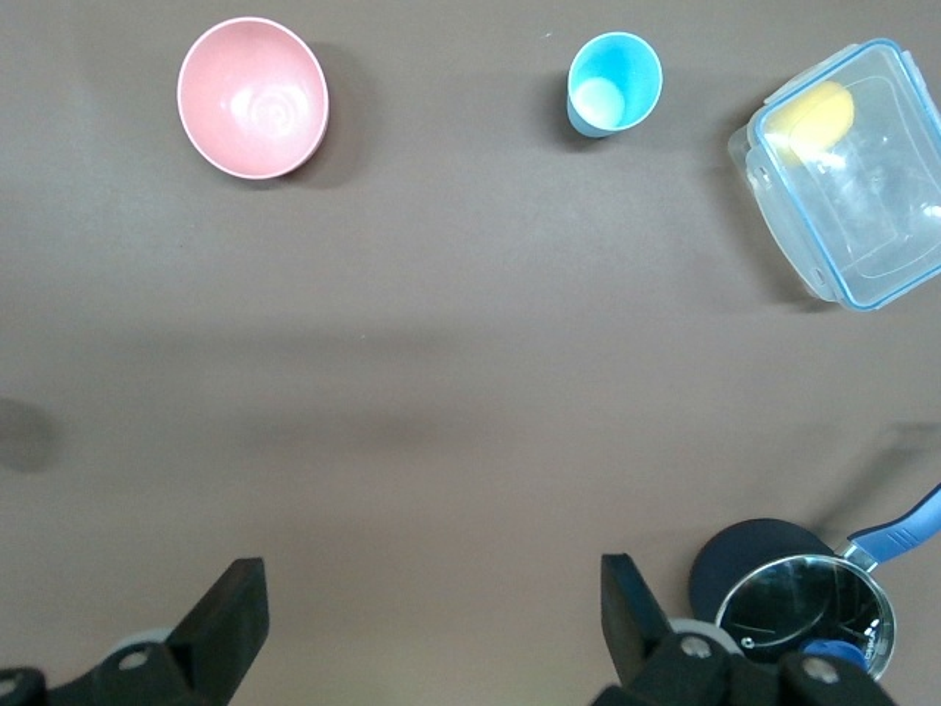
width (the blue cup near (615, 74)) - 3.3 inches
